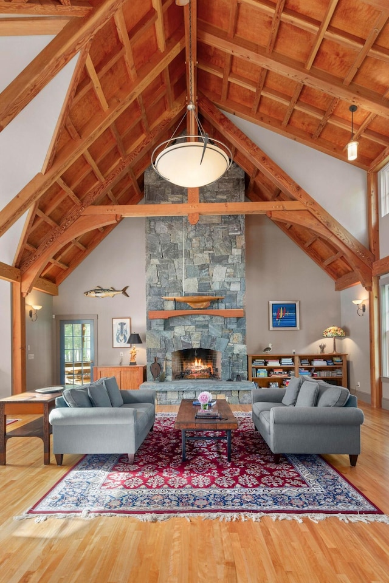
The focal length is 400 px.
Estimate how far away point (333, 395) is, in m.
4.477
